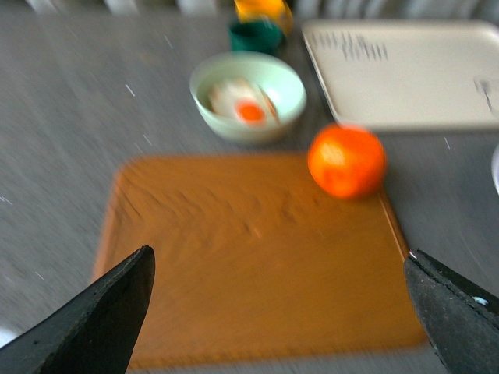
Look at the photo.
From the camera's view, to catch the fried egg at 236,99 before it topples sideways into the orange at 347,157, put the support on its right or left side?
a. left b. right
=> b. right
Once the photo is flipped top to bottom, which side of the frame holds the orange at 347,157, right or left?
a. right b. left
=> a. right
